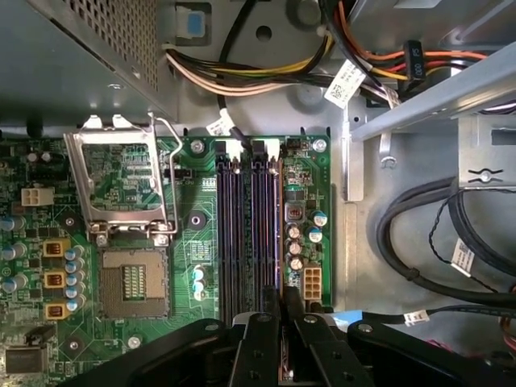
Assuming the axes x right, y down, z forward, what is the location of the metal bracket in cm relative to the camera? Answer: (6.0, -3.1, 11.7)
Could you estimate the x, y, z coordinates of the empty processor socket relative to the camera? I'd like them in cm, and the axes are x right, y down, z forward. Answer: (-7.5, 5.1, 19.0)
